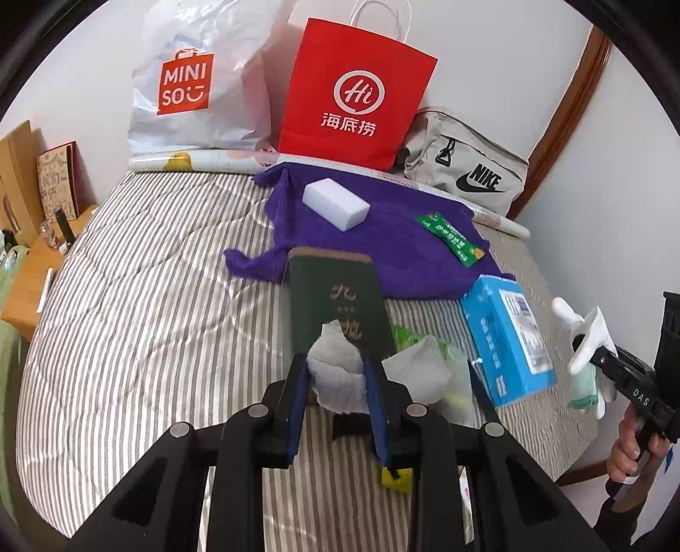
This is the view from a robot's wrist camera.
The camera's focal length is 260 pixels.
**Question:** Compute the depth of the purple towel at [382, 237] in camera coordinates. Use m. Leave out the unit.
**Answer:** 0.356

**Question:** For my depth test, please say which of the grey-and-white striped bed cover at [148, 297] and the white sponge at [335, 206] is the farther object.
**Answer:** white sponge

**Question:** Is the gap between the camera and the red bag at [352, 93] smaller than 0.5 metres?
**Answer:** Yes

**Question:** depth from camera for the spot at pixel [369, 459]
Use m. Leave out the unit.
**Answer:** 0.189

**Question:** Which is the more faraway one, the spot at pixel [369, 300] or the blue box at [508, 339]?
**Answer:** blue box at [508, 339]

